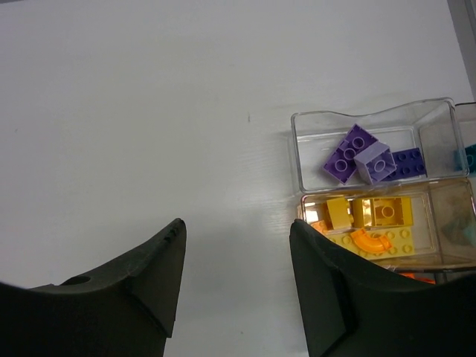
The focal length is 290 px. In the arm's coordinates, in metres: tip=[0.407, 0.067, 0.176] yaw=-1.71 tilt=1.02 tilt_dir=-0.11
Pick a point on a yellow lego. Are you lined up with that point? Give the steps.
Yellow lego: at (374, 211)
Where the gripper would land if lowered straight down: (249, 230)
Gap right in the image ≈ 0.133 m
Gap up in the image ≈ 0.018 m
Image right, in the arm's axes = (cos(yaw), sin(yaw)) = (cos(-1.71), sin(-1.71)) = (-0.139, -0.990)
Image up, in the arm's axes = (-sin(yaw), cos(yaw)) = (0.990, -0.139)
Move = gap right × image right + gap up × image up = 0.133 × (-0.139, -0.990) + 0.018 × (0.990, -0.139) = (-0.001, -0.134) m
Goal = tip + move = (0.407, 0.067) + (-0.001, -0.134) = (0.406, -0.067) m
Distance to move = √((-0.001)² + (-0.134)²) = 0.134 m
Lined up (within 0.02 m)? 0.134 ≥ 0.02, so no
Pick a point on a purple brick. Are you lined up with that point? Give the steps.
Purple brick: at (375, 163)
Where the gripper would land if lowered straight down: (249, 230)
Gap right in the image ≈ 0.130 m
Gap up in the image ≈ 0.064 m
Image right, in the arm's axes = (cos(yaw), sin(yaw)) = (cos(-1.71), sin(-1.71)) = (-0.139, -0.990)
Image up, in the arm's axes = (-sin(yaw), cos(yaw)) = (0.990, -0.139)
Move = gap right × image right + gap up × image up = 0.130 × (-0.139, -0.990) + 0.064 × (0.990, -0.139) = (0.045, -0.138) m
Goal = tip + move = (0.407, 0.067) + (0.045, -0.138) = (0.452, -0.071) m
Distance to move = √(0.045² + (-0.138)²) = 0.145 m
Lined up (within 0.02 m)? 0.145 ≥ 0.02, so no
